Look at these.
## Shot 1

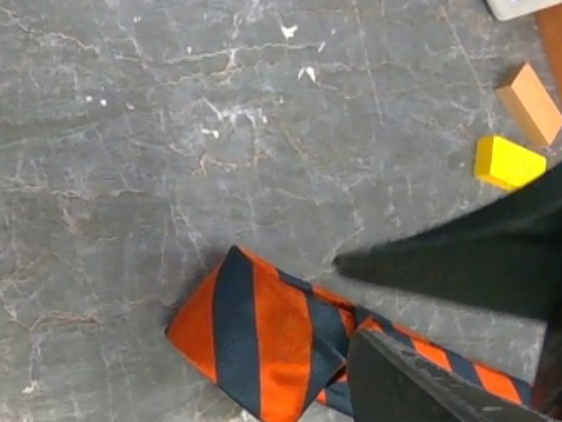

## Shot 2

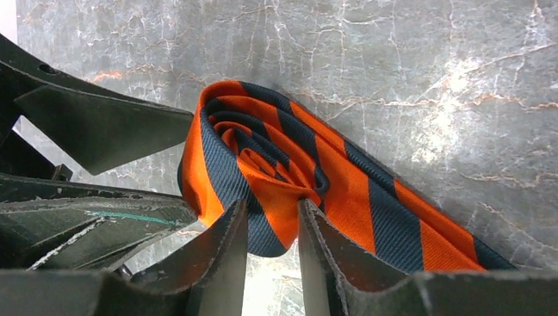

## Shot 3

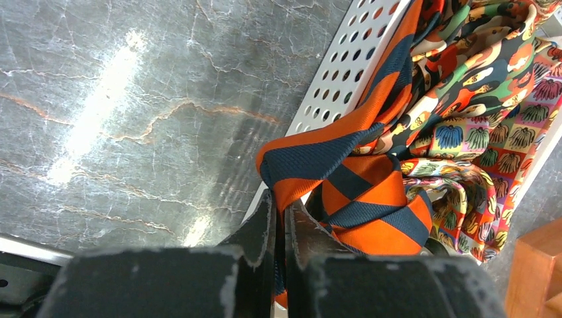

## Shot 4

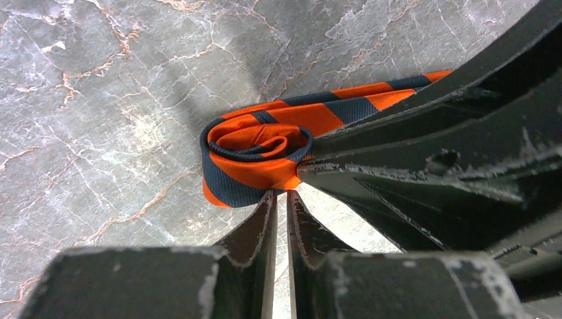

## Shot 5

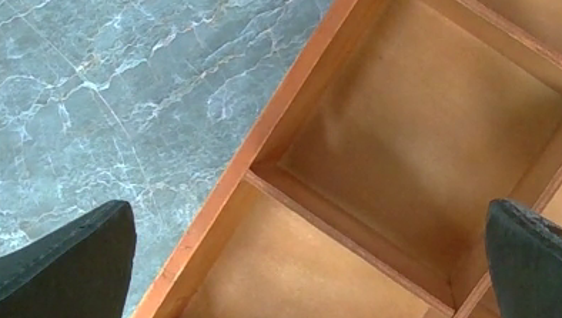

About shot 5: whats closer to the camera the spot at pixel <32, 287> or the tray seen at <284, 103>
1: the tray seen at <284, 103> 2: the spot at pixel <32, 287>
2
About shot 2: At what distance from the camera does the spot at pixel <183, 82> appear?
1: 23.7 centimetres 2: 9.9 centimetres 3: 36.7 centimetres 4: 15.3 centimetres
1
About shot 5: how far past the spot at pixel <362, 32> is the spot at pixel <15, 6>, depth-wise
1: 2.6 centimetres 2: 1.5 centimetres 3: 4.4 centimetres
3
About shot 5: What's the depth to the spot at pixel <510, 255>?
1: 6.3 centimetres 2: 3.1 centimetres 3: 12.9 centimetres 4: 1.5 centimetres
3
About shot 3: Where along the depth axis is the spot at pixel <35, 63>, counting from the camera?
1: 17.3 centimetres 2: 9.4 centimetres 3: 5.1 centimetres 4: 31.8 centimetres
1
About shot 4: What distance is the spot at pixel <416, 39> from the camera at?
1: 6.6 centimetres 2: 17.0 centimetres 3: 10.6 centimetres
2
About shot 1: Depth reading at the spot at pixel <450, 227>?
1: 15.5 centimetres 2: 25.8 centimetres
2
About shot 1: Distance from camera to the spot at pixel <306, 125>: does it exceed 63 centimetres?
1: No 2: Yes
1
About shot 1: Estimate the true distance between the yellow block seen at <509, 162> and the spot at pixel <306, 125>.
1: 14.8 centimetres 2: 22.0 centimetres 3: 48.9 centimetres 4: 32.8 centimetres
1
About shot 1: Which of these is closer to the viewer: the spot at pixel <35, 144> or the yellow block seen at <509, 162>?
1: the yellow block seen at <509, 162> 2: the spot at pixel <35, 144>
2
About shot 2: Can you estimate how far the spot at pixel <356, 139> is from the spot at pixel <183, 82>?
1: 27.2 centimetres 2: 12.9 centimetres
2
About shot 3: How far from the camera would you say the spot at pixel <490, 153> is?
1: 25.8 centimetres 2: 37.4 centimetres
1
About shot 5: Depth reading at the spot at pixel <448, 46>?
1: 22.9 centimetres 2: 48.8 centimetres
1
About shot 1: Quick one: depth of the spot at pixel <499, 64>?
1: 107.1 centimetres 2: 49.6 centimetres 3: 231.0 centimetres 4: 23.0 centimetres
2
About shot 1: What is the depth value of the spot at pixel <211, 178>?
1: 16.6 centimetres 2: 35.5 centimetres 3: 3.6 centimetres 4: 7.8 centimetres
2
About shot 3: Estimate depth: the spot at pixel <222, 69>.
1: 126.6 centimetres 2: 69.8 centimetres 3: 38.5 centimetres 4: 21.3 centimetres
4
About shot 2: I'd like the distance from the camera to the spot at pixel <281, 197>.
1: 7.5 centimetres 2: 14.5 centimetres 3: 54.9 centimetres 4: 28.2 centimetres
2
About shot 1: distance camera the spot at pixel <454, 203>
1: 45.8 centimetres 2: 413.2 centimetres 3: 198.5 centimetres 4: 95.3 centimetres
1
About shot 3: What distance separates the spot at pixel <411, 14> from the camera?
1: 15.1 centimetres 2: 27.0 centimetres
1
